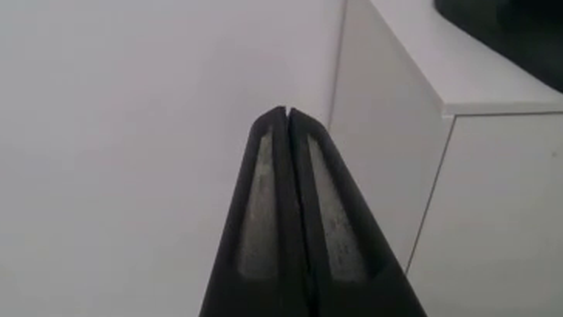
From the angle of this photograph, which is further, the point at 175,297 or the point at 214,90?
the point at 175,297

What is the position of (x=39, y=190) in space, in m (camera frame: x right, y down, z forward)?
(-0.355, 0.048, 0.709)

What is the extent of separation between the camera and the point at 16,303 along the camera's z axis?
0.84 metres

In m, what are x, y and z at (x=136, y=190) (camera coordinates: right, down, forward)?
(-0.218, 0.048, 0.736)

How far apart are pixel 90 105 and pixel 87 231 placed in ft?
0.75

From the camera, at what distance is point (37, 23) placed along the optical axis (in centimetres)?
57.1

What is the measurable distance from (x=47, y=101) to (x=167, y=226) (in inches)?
10.67

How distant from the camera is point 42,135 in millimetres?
656

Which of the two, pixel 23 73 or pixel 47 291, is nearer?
pixel 23 73

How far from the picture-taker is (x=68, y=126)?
2.149ft

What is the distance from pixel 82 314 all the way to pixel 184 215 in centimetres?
30.1

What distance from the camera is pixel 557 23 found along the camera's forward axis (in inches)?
17.76

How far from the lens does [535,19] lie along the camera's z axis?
452 millimetres

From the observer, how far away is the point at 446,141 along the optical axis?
1.246ft

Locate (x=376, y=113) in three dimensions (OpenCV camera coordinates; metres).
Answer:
(0.095, -0.046, 0.516)

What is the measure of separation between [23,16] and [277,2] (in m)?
0.30

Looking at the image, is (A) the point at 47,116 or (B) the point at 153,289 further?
(B) the point at 153,289

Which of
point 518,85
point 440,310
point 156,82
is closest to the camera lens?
point 518,85

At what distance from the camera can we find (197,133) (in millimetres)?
695

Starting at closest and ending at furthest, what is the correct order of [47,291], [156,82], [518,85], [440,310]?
[518,85] < [440,310] < [156,82] < [47,291]

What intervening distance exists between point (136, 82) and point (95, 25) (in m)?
0.09

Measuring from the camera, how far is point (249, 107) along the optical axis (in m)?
0.68

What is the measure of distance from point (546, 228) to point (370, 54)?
231 mm
